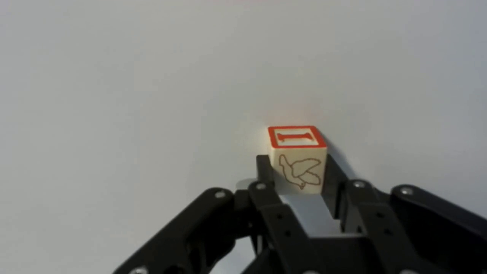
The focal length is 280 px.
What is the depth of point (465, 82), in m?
0.163
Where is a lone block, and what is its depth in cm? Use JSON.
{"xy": [298, 164], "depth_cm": 14.8}
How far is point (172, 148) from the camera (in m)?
0.174
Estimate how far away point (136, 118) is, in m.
0.164
